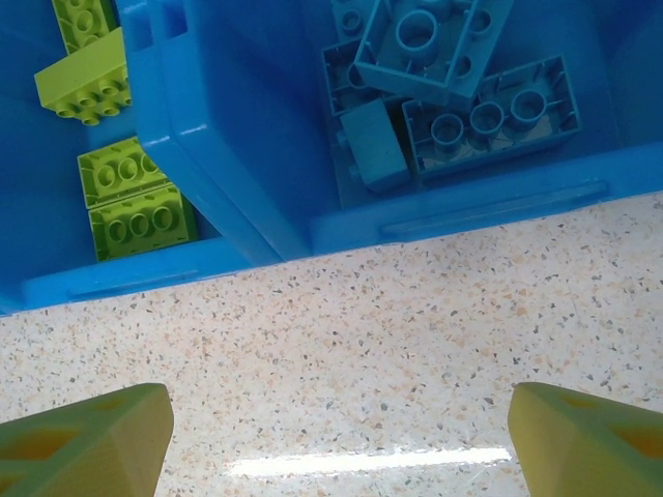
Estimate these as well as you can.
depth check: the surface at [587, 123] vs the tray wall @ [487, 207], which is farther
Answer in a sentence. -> The surface at [587, 123] is farther.
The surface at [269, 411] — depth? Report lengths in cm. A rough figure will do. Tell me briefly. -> About 22 cm from the camera.
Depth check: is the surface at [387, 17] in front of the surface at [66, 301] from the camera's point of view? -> Yes
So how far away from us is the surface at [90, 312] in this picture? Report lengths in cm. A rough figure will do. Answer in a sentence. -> That's 26 cm.
